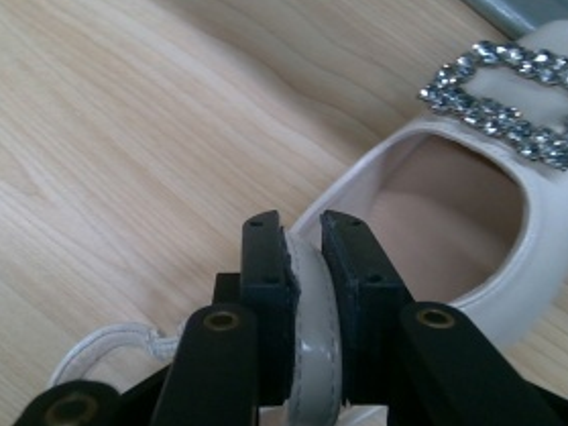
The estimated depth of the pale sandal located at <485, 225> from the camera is 191 mm.
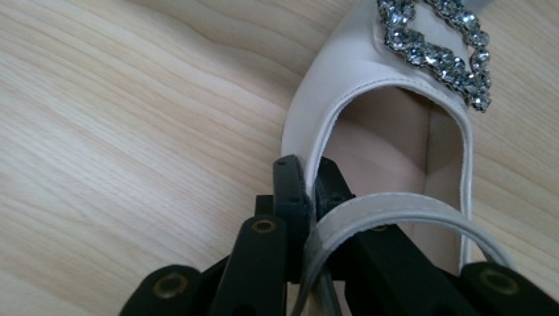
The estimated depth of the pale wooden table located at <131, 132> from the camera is 139 mm.
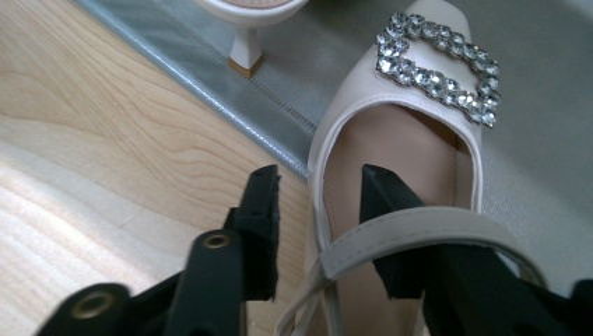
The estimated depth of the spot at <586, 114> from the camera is 195 mm.
